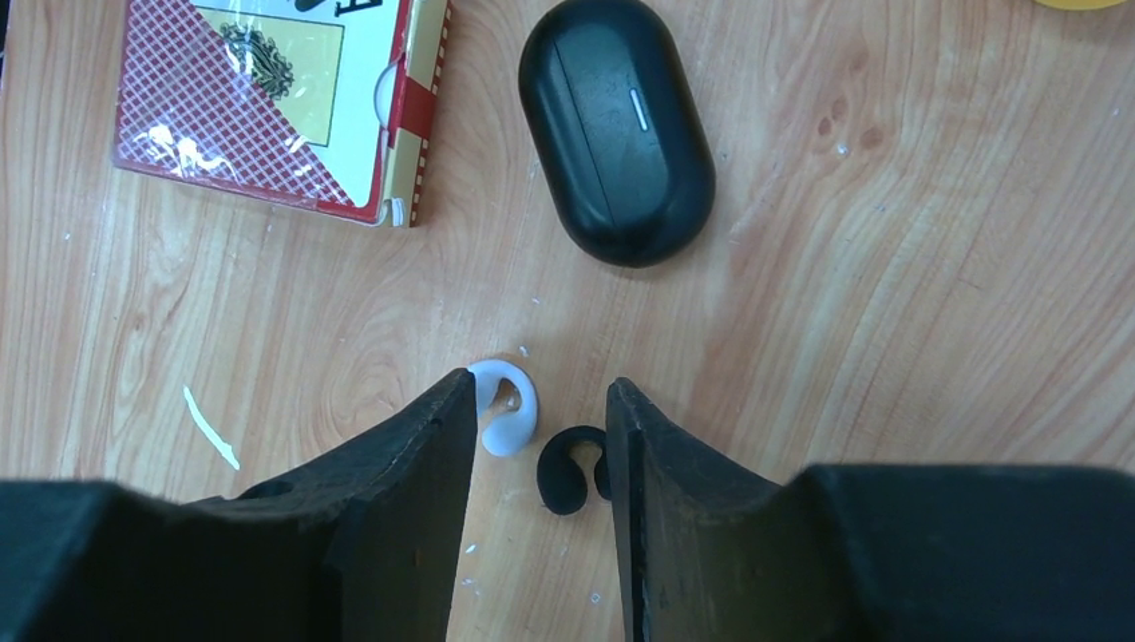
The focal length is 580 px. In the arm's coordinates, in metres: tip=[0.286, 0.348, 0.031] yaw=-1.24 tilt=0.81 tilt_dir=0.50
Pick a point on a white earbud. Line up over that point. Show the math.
White earbud: at (510, 428)
Going straight down, the gripper lands at: (550, 376)
Error right in the image ≈ -0.011 m
Error up in the image ≈ -0.014 m
Image right, in the arm's axes = (cos(yaw), sin(yaw)) = (cos(-1.24), sin(-1.24)) = (0.325, -0.946)
Image up, in the arm's axes = (-sin(yaw), cos(yaw)) = (0.946, 0.325)
Move = error right × image right + error up × image up = -0.011 × (0.325, -0.946) + (-0.014) × (0.946, 0.325) = (-0.017, 0.006) m
Goal = tip + move = (0.286, 0.348) + (-0.017, 0.006) = (0.269, 0.354) m
Distance to move = √((-0.017)² + 0.006²) = 0.018 m
Lined up before the move (within 0.02 m)? 0.018 < 0.02, so yes
